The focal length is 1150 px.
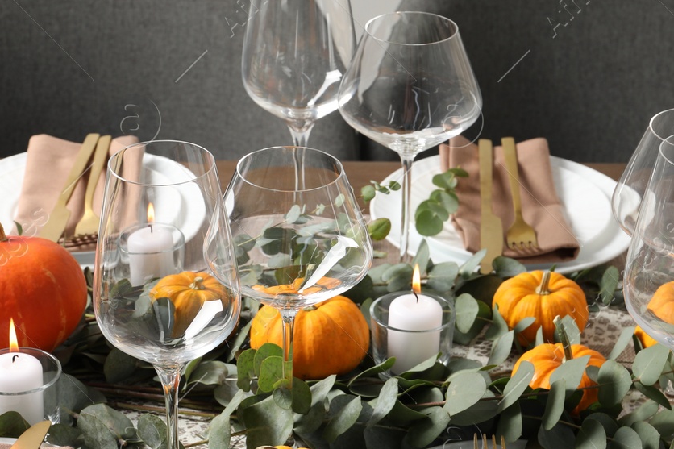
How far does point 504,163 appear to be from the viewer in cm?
142

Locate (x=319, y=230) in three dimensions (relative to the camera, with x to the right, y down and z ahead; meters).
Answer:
(-0.01, 0.00, 0.84)

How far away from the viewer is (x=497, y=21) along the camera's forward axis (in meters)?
1.86

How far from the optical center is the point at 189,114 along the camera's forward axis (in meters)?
1.90

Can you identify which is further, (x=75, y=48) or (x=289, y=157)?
(x=75, y=48)

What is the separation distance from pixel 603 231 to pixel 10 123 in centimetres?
102

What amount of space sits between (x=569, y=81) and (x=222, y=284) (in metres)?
1.20

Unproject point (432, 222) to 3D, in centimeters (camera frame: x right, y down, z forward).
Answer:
(11, 0, 129)

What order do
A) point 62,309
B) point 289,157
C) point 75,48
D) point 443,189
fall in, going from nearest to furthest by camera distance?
point 289,157 < point 62,309 < point 443,189 < point 75,48

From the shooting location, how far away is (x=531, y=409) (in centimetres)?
95

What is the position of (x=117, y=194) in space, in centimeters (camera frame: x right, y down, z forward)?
(-15, -2, 79)

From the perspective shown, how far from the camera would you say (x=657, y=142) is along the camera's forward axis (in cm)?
104

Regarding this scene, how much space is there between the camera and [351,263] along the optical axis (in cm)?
87

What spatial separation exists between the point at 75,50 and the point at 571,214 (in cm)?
91

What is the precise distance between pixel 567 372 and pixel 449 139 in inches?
17.6

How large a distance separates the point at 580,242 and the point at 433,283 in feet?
0.73

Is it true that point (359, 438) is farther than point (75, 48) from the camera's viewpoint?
No

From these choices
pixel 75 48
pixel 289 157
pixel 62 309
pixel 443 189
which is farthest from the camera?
pixel 75 48

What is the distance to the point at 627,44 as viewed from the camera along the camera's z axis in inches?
73.9

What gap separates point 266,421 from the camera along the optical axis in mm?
922

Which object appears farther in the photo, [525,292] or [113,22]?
[113,22]

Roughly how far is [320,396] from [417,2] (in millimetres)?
1001

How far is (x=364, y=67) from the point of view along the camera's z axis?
1.18 m
